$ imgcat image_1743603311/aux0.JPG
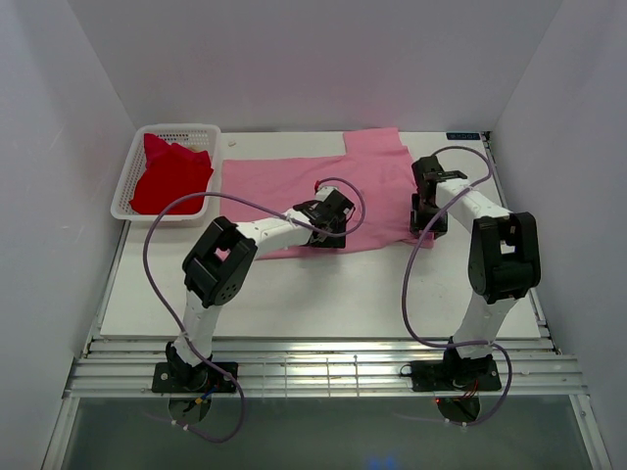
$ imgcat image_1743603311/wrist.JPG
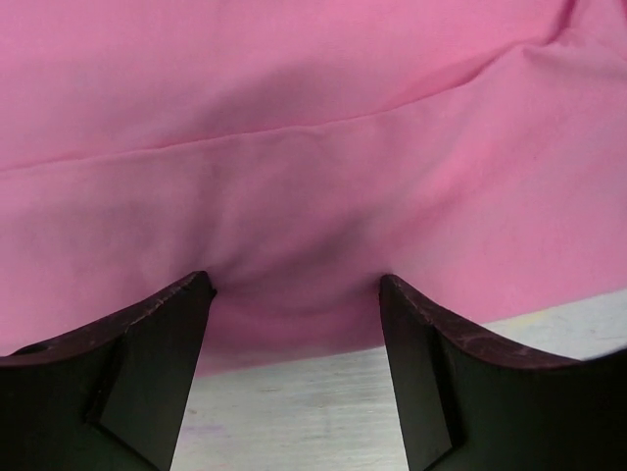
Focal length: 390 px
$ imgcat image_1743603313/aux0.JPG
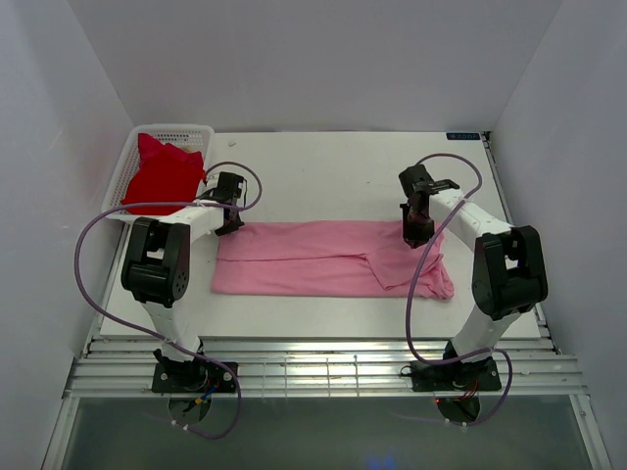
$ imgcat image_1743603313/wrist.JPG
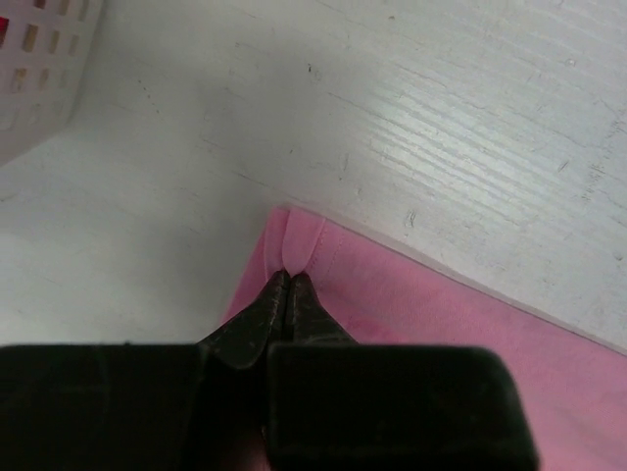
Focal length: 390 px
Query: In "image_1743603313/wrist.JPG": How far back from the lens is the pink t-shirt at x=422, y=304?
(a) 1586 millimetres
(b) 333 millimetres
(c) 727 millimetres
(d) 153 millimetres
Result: d
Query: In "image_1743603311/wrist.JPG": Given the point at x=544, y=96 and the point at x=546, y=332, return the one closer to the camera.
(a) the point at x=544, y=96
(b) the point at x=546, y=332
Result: a
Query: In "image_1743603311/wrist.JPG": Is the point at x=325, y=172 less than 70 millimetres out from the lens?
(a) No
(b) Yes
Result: a
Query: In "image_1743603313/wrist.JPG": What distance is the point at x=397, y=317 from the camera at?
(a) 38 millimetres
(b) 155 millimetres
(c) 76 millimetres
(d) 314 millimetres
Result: b
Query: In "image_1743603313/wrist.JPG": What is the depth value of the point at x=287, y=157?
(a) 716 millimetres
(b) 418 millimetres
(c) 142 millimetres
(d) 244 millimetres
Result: c
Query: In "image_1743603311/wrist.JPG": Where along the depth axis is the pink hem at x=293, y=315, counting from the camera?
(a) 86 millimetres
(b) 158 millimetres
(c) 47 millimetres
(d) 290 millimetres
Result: b
